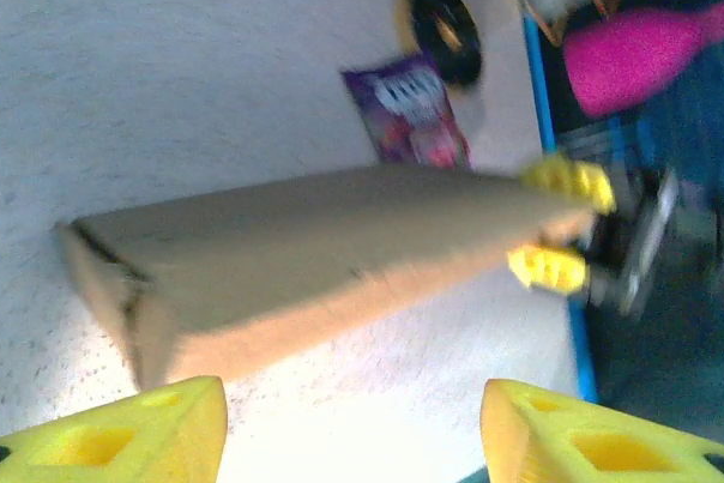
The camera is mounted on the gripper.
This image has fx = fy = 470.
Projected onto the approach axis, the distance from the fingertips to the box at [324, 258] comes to 10.5 centimetres.
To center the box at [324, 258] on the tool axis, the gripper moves 1.3 centimetres to the left and 2.7 centimetres down.
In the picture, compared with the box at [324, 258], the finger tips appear lower.
